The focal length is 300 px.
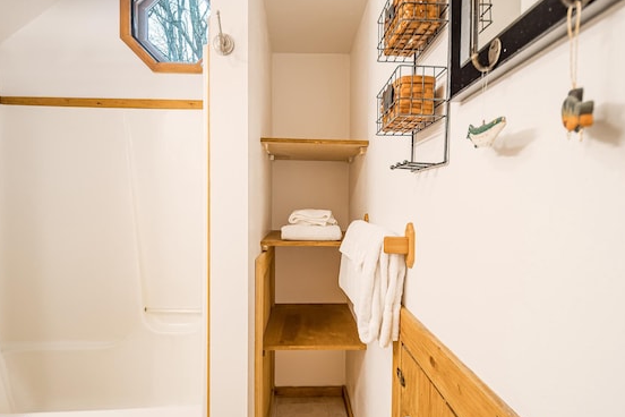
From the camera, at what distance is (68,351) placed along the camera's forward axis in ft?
5.90

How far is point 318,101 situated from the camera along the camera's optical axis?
75.7 inches

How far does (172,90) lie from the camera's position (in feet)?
5.91

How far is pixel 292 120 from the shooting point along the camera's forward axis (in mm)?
1919

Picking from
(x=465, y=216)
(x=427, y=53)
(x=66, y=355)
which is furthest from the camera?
(x=66, y=355)

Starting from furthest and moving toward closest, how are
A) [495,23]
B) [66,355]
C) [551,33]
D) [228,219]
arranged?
[66,355] > [228,219] > [495,23] > [551,33]

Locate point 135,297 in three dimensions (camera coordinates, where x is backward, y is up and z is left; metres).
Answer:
(-1.85, -0.54, 1.08)

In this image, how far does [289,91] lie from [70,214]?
1.54 m

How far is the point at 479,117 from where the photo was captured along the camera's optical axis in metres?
0.56

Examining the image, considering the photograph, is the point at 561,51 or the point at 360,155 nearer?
the point at 561,51

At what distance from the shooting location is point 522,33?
41 cm

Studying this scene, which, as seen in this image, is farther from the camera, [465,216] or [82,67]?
[82,67]

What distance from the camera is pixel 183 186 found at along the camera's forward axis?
184cm

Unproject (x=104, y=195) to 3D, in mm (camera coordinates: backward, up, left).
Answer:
(-1815, 80, 1257)

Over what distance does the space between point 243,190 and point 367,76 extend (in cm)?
82

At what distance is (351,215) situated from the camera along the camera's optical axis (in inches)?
72.0

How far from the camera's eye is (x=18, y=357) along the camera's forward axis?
1.77 meters

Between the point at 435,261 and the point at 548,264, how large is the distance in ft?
1.11

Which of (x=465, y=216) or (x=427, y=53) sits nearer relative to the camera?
(x=465, y=216)

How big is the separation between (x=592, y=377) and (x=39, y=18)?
271 cm

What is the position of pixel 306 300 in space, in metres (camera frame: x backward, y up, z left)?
(-1.91, -0.58, 0.04)

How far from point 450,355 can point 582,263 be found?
379 mm

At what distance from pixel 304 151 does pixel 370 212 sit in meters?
0.50
